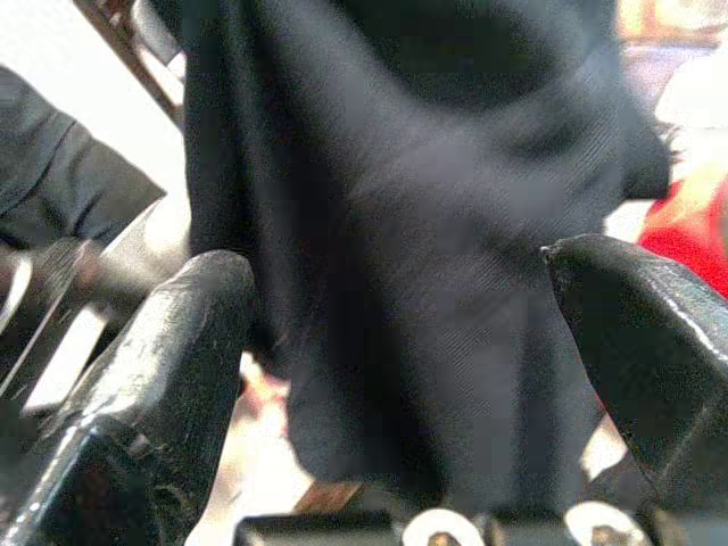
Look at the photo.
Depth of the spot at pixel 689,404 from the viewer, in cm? Roughly 6.3 centimeters
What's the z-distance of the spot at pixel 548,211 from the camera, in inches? Roughly 4.2 inches
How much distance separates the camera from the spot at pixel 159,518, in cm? Roughly 6.0 centimeters
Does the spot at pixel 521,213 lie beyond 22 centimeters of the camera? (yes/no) No
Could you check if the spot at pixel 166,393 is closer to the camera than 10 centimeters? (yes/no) Yes
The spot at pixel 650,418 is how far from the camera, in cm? Roughly 7.2 centimeters
